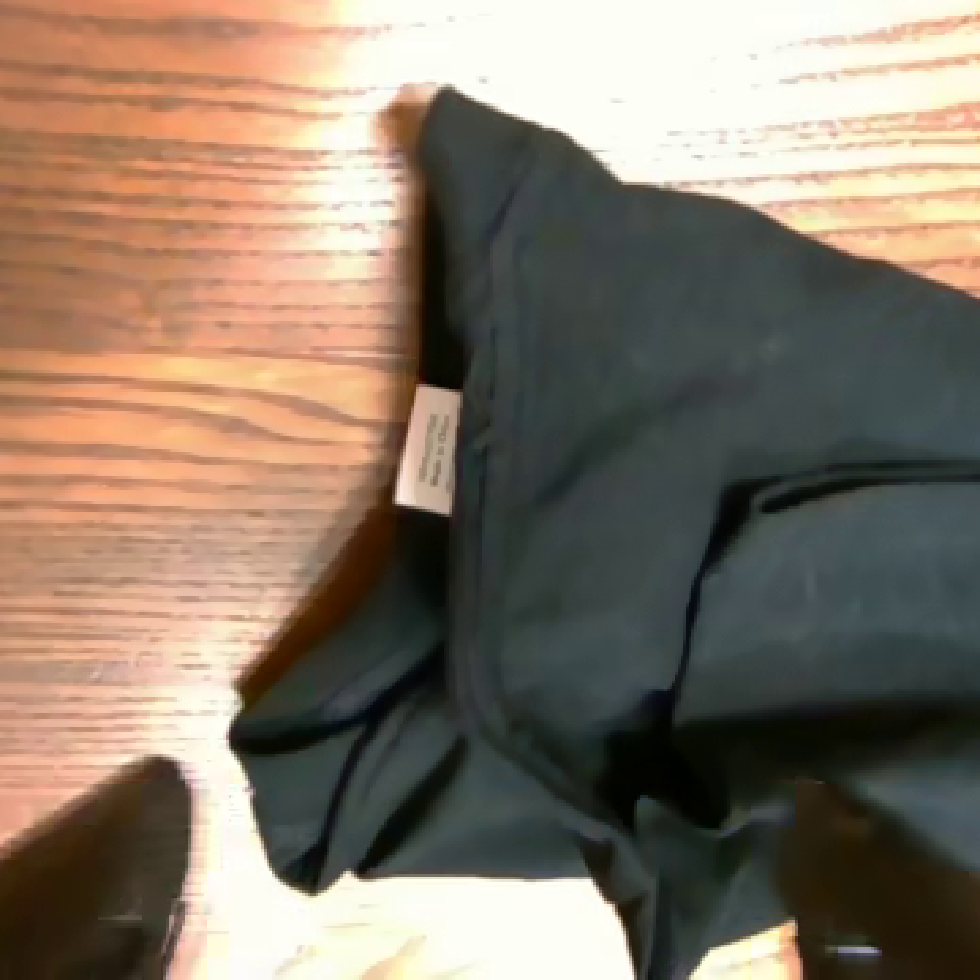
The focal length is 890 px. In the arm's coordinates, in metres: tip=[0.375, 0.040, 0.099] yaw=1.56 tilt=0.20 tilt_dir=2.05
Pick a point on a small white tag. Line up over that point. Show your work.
Small white tag: pixel (431, 442)
Where the gripper would land: (404, 472)
Error right in the image: about 0.006 m
Error up in the image: about 0.006 m
Image right, in the arm's axes = (cos(yaw), sin(yaw)) = (cos(1.56), sin(1.56)) = (0.011, 1.000)
Image up, in the arm's axes = (-sin(yaw), cos(yaw)) = (-1.000, 0.011)
Move = error right * image right + error up * image up = 0.006 * (0.011, 1.000) + 0.006 * (-1.000, 0.011) = (-0.006, 0.006) m
New position = tip + move = (0.375, 0.040) + (-0.006, 0.006) = (0.369, 0.046) m
Distance to move = sqrt((-0.006)^2 + 0.006^2) = 0.008 m
Lined up to begin with (within 0.02 m)? 0.008 < 0.02, so yes
